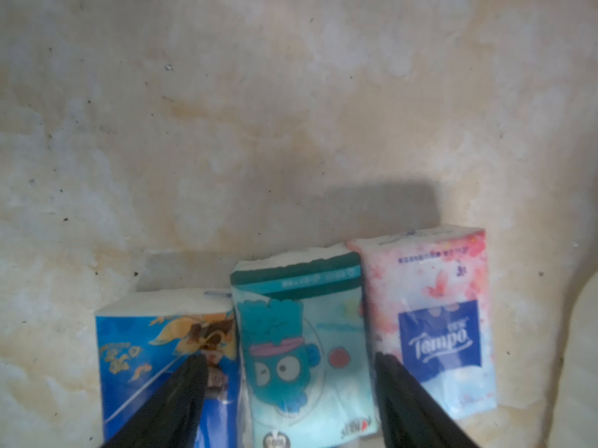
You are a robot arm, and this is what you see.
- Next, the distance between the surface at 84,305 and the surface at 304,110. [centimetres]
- 13.5 cm
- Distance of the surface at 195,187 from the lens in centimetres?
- 11.8 cm
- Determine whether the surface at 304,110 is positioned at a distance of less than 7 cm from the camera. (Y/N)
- N
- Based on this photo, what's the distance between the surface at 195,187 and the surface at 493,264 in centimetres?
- 15.7 cm
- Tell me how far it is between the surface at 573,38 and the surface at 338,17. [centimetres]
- 12.3 cm
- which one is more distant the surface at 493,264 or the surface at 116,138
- the surface at 493,264
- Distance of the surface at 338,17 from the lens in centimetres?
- 11.8 cm
